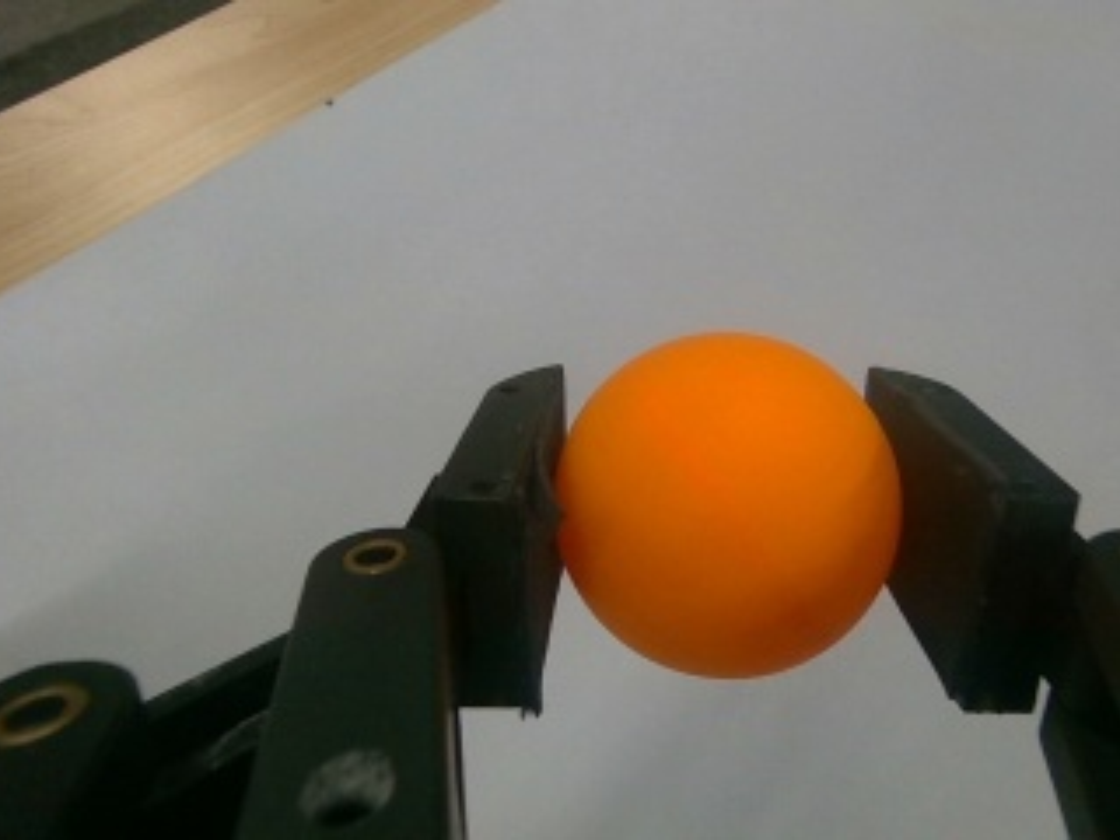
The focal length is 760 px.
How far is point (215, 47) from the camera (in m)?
0.347
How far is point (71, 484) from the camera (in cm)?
22.8
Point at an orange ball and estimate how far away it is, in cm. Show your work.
Position in the image: (726, 477)
Endpoints: (561, 505), (897, 505)
Span in pixels = 897 − 561 = 336 px
Real span ≈ 4.0 cm
Distance = focal length × real span / span in pixels = 760 × 4.0 / 336 = 9.0 cm
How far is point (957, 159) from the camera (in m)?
0.333
